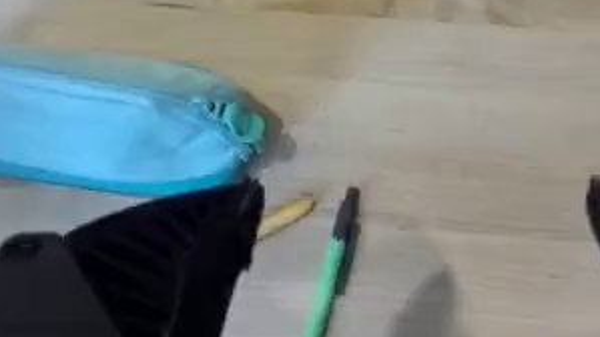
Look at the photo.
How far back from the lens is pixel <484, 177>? 438 mm
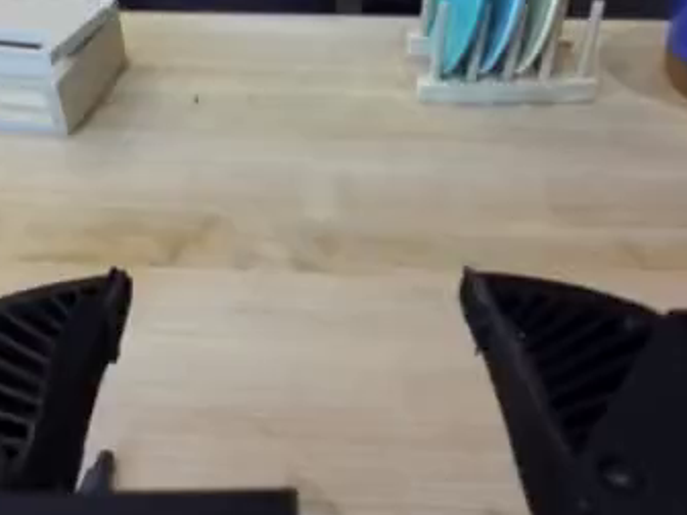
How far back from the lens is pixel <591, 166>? 484 mm
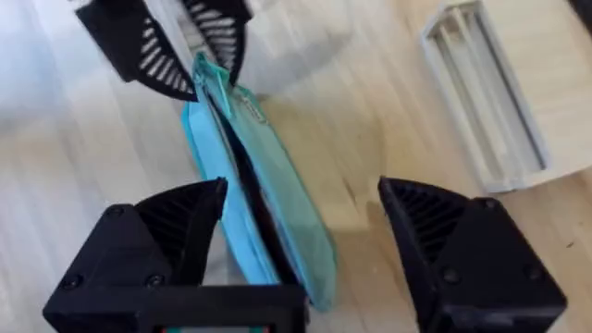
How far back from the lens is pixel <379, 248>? 332 mm
